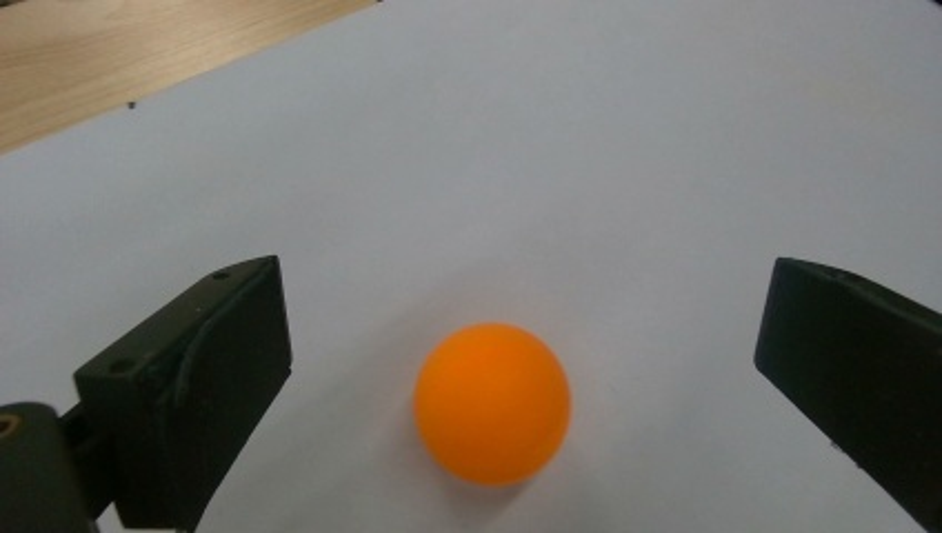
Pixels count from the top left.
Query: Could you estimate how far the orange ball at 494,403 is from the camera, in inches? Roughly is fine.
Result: 4
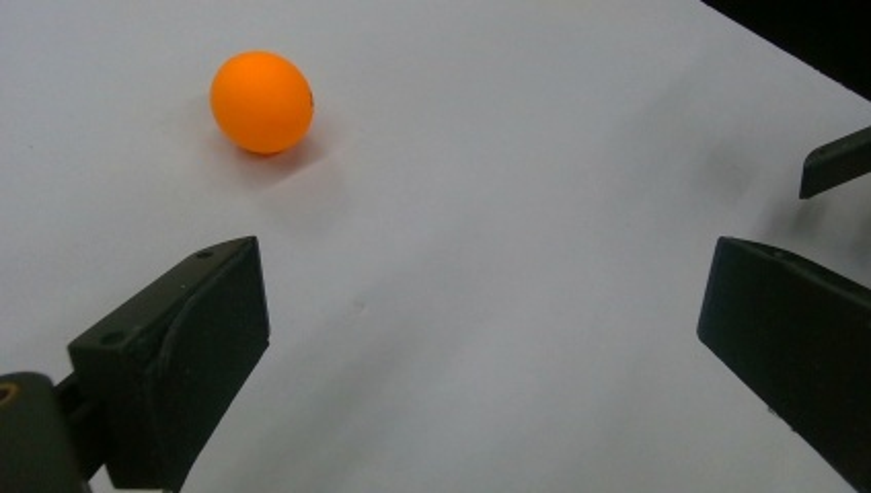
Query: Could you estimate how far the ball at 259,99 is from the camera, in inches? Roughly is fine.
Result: 7
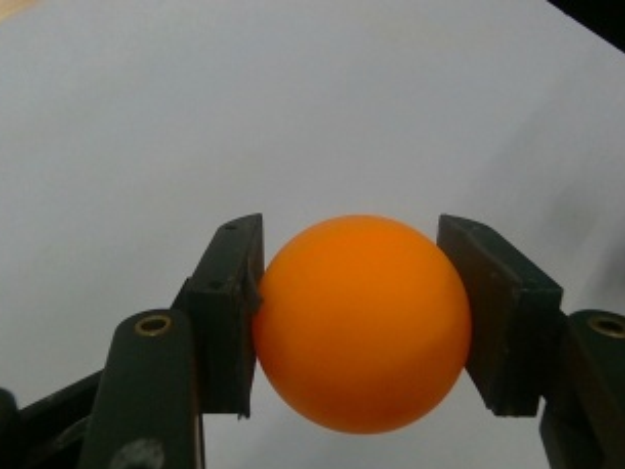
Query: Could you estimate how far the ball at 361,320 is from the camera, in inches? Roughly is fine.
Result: 3
